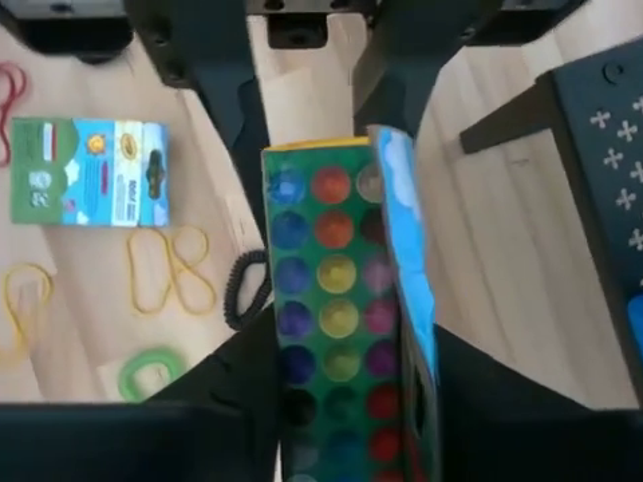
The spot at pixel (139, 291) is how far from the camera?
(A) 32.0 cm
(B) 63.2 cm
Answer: (A) 32.0 cm
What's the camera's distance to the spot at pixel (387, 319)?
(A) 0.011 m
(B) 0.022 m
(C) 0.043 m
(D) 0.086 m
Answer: (D) 0.086 m
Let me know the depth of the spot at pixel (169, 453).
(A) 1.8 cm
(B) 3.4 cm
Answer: (B) 3.4 cm
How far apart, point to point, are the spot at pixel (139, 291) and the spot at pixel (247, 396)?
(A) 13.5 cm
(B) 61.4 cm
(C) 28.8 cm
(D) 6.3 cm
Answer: (C) 28.8 cm
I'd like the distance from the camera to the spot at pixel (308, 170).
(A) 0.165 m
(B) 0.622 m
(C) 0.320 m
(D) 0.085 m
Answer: (D) 0.085 m
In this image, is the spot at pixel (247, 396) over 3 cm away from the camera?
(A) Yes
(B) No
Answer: (A) Yes
